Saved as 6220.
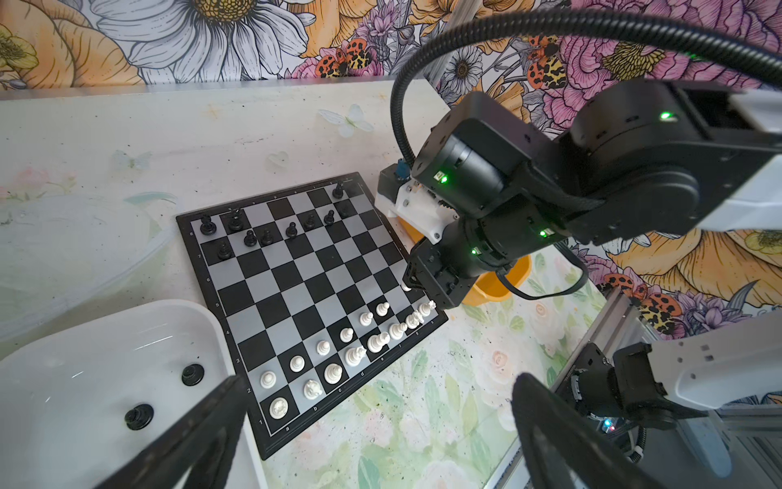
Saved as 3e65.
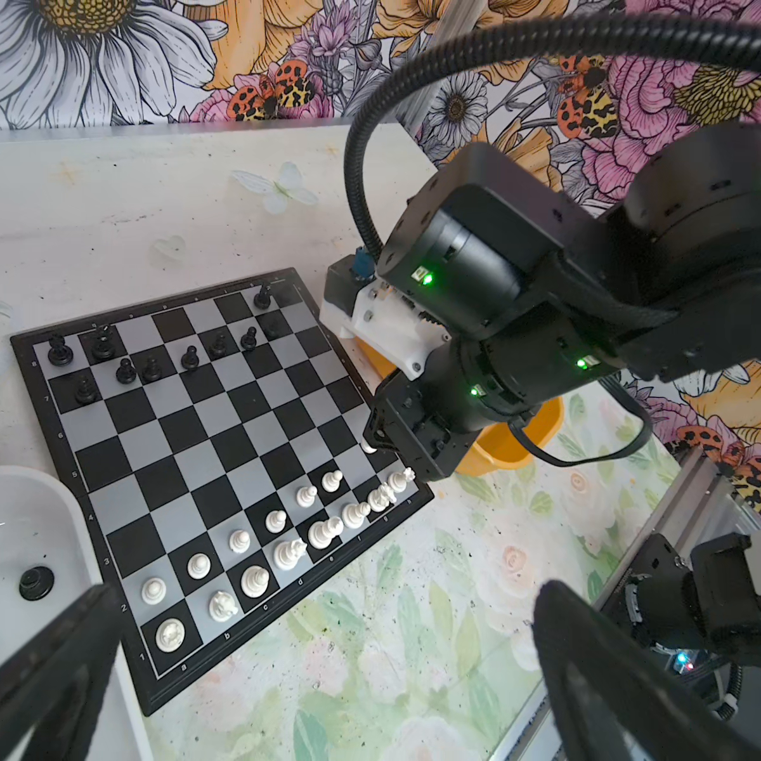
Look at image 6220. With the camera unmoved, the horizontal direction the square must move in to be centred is right.
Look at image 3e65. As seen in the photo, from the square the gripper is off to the right.
